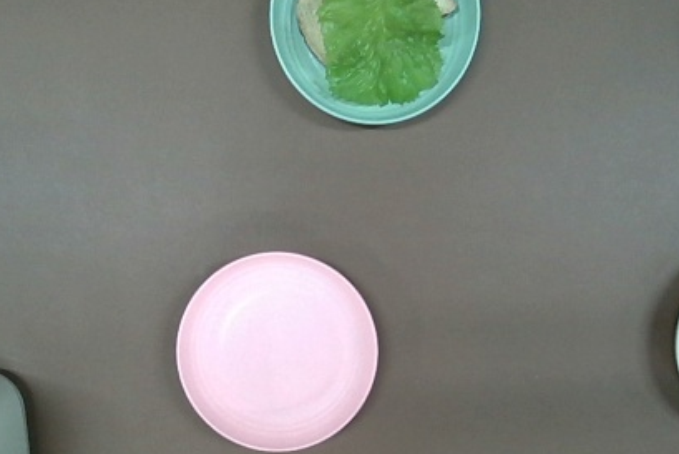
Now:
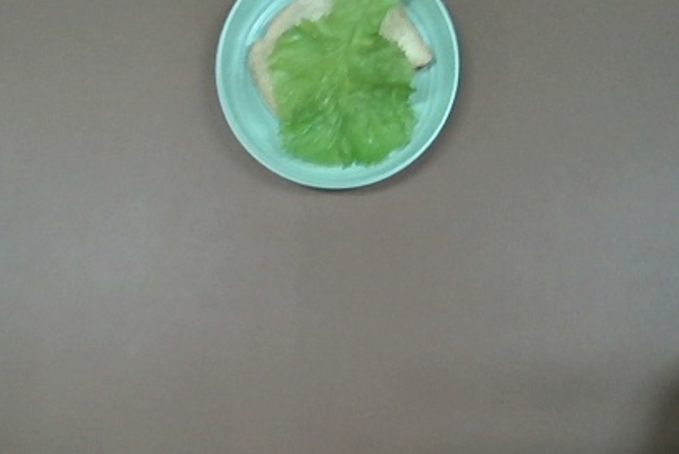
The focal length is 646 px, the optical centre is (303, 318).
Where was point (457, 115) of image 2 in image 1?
[478, 57]
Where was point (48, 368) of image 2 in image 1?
[129, 291]
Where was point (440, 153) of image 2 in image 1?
[463, 91]
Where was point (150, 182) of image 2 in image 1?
[211, 123]
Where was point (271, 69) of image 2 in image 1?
[321, 20]
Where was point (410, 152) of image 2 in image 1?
[439, 91]
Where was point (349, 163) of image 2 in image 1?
[386, 102]
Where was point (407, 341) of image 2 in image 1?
[438, 255]
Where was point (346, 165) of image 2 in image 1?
[383, 104]
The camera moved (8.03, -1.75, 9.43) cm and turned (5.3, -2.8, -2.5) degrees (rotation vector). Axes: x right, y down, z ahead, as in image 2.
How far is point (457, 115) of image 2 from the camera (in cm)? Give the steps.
In image 1: (478, 57)
Lens distortion: small
Corrected for the turn = (478, 57) rotated by (-5.3, 2.8, 2.5) degrees = (516, 129)
Parallax in x = 516 - 457 = 59 px
Pixels from centre = 516 - 303 = 213 px
Depth = (focal length × move right - pixels from centre × move ahead) / parallax = (646 × 8.03 - 213 × 9.43) / 59 = (5187.38 - 2008.59) / 59 = 3178.79 / 59 = 53.9 cm
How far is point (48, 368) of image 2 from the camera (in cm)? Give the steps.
In image 1: (129, 291)
Lens distortion: small
Corrected for the turn = (129, 291) rotated by (-5.3, 2.8, 2.5) degrees = (162, 344)
Parallax in x = 162 - 48 = 114 px
Pixels from centre = 162 - 303 = -141 px
Depth = (focal length × move right - pixels from centre × move ahead) / parallax = (646 × 8.03 - (-141) × 9.43) / 114 = (5187.38 - (-1329.63)) / 114 = 6517.01 / 114 = 57.2 cm
